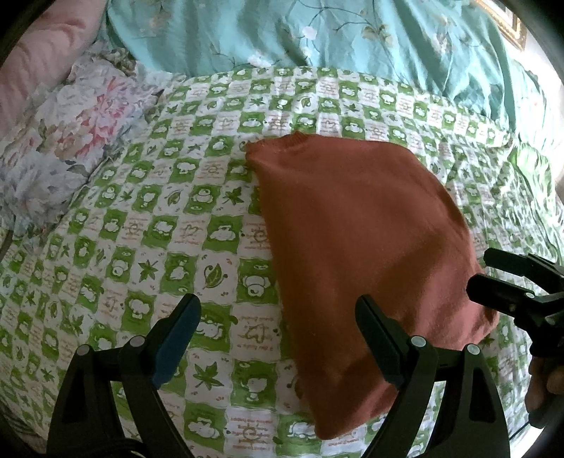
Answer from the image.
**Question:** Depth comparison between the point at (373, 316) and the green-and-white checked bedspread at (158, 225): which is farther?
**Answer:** the green-and-white checked bedspread at (158, 225)

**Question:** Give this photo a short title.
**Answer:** Laundry on a patterned bed

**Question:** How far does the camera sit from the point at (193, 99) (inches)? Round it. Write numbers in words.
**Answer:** thirteen inches

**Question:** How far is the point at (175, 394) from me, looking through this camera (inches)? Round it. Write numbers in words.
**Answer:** six inches

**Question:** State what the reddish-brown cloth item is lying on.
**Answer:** It is lying on a green-and-white checked cover with a frog and leaf pattern.

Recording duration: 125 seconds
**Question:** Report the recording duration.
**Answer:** 125 seconds

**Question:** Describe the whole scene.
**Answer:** A reddish-brown piece of fabric lies spread out on a green-and-white checked cover printed with frogs and leaves. Turquoise floral fabric runs along the back, and pink and floral fabrics are bunched at the upper left. Black gripper parts reach in from the bottom and right edges, with part of a hand visible at the right.

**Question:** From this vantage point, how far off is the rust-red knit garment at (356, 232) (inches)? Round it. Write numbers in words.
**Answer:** seven inches

